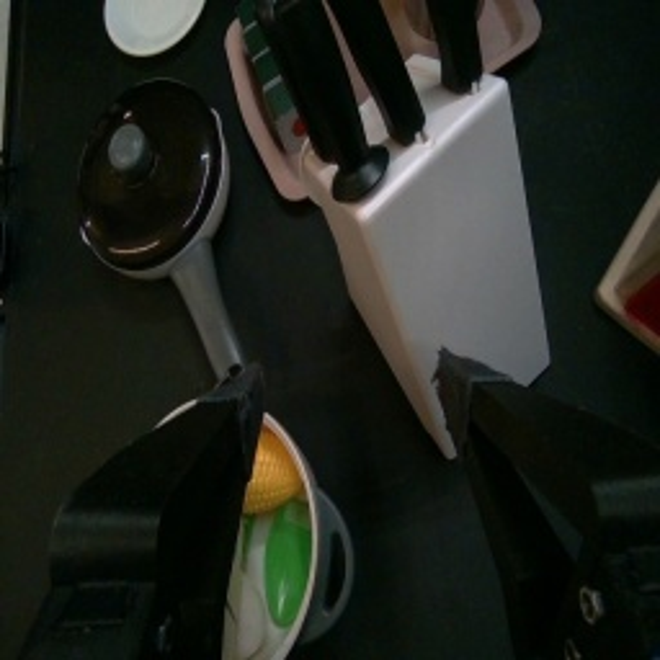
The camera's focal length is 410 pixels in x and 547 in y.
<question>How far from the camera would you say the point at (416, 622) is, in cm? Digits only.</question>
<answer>21.8</answer>
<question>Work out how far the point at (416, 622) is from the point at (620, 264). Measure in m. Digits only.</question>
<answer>0.195</answer>
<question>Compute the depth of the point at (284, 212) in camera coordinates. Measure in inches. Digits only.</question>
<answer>11.5</answer>
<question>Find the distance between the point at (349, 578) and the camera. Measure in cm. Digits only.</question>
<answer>21.2</answer>
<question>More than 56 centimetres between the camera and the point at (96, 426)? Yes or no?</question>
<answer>no</answer>
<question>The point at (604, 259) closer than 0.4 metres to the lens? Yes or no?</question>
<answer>yes</answer>
